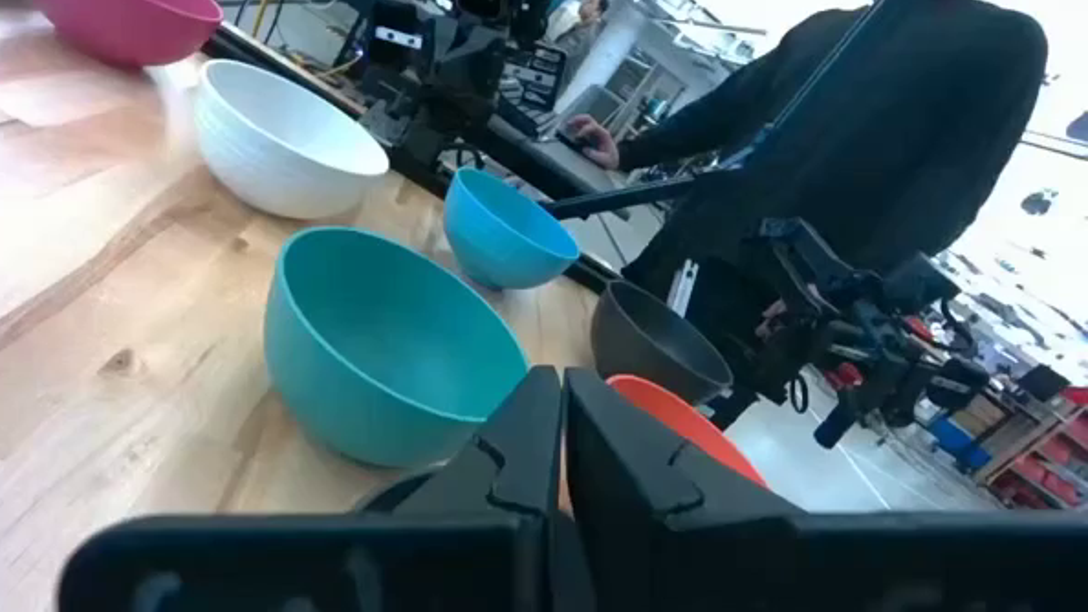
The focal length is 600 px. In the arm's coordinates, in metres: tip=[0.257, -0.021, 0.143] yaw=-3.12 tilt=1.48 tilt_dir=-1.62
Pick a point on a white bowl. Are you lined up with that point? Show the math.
White bowl: pixel (292, 154)
Spot straight below the gripper: below the image
Error right in the image ≈ -0.124 m
Error up in the image ≈ 0.383 m
Image right, in the arm's axes = (cos(yaw), sin(yaw)) = (cos(-3.12), sin(-3.12)) = (-1.000, -0.022)
Image up, in the arm's axes = (-sin(yaw), cos(yaw)) = (0.022, -1.000)
Move = error right × image right + error up × image up = -0.124 × (-1.000, -0.022) + 0.383 × (0.022, -1.000) = (0.132, -0.380) m
Goal = tip + move = (0.257, -0.021) + (0.132, -0.380) = (0.389, -0.401) m
Distance to move = √(0.132² + (-0.380)²) = 0.402 m
Lined up (within 0.02 m)? 0.402 ≥ 0.02, so no
